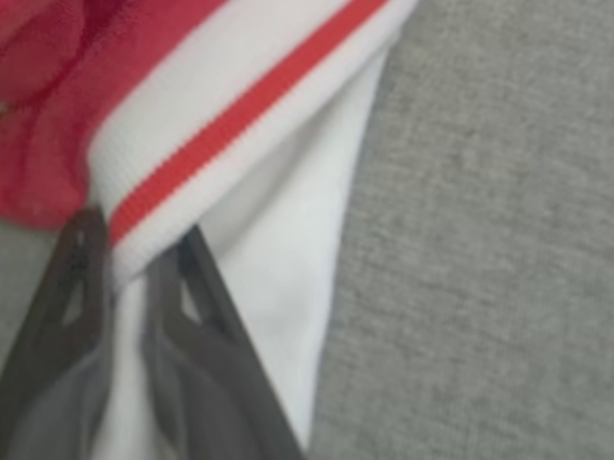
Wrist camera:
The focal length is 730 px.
[request] distance from the hem at (268, 54) to the surface at (103, 113)?
[reply] I'd say 24 mm.
[request] I need to know if the hem at (268, 54) is closer than 200 mm to the camera.
[reply] yes
[request] Which one is closer up, the surface at (175, 279) or the surface at (604, 307)?
[reply] It looks like the surface at (175, 279) is nearer.
[request] Depth reading at the surface at (237, 49)?
[reply] Maybe 98 mm.
[request] From the camera, how far is the surface at (209, 243)?
[reply] I'd estimate 101 mm.
[request] Can you tell how far the surface at (103, 113) is from the camera?
[reply] About 94 mm.
[request] How much distance separates the camera from the surface at (613, 413)?
[reply] The depth is 104 mm.
[request] What distance separates the surface at (157, 170) from the camera?
[reply] Looks like 94 mm.
